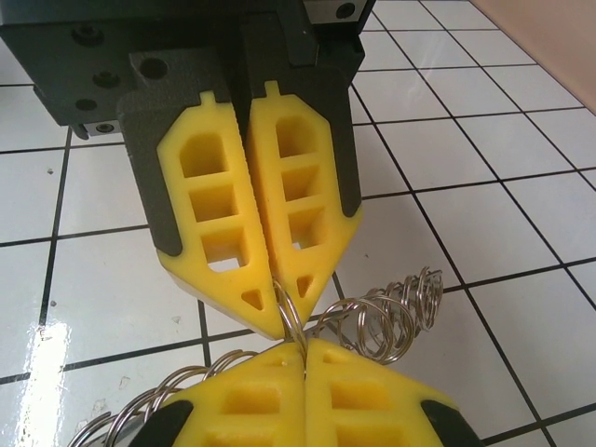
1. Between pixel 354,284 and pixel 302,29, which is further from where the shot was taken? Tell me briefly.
Looks like pixel 354,284.
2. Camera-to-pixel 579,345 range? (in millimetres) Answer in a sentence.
It's about 270 millimetres away.
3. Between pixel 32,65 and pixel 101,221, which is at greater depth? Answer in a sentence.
Pixel 101,221 is further away.
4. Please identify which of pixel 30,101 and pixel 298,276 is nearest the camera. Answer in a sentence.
Pixel 298,276 is nearer the lens.
